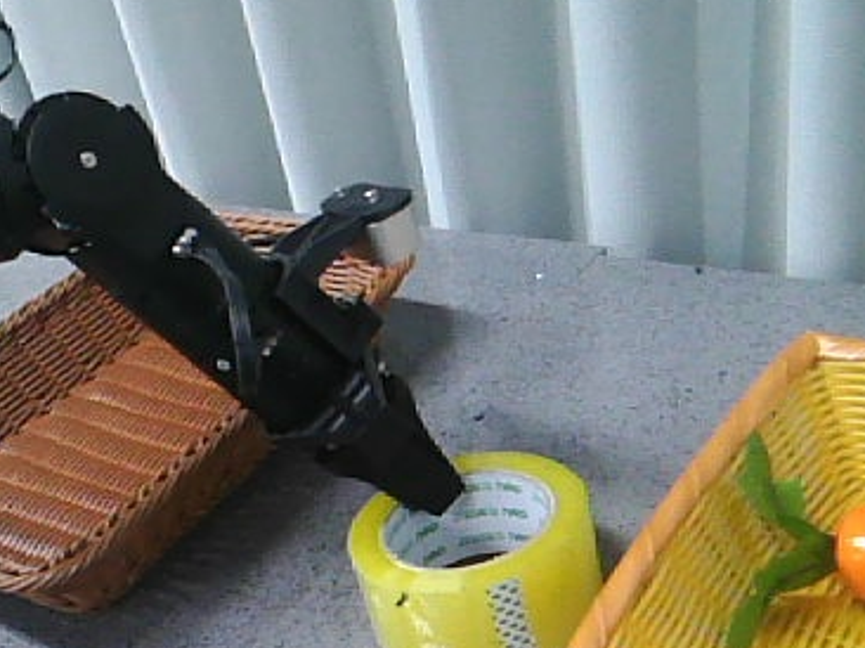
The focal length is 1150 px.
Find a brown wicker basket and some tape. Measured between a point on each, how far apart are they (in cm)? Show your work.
Brown wicker basket: pixel (43, 464), depth ≈ 71.8 cm
Tape: pixel (480, 590), depth ≈ 47.6 cm
Offset across the image ≈ 24.5 cm
Depth offset = 71.8 - 47.6 = 24.2 cm
Distance = √(offset across the image² + depth offset²) = √(24.5² + 24.2²) = 34.4 cm
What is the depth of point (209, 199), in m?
1.022
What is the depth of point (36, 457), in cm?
72.7
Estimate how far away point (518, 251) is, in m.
0.819
